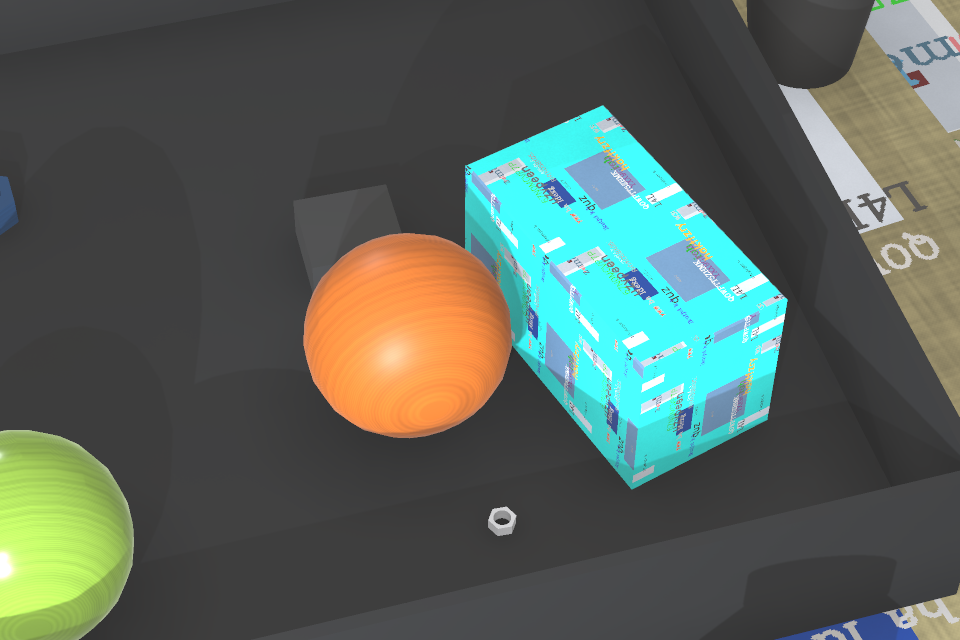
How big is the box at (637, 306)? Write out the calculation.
Physical span: about 14.7 cm
Endpoints: (505, 148), (741, 432)
Apparent span = sqrt((741 - 505)^2 + (432 - 148)^2) = 369 px
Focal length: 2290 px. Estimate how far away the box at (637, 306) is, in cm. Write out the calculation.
Depth = focal length * physical span / apparent span = 2290 * 14.7 / 369 = 91.2 cm
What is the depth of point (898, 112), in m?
1.04
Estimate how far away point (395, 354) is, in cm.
85.7
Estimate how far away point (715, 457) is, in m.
0.91
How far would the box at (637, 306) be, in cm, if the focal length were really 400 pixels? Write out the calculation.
Depth = focal length * physical span / apparent span = 400 * 14.7 / 369 = 15.9 cm
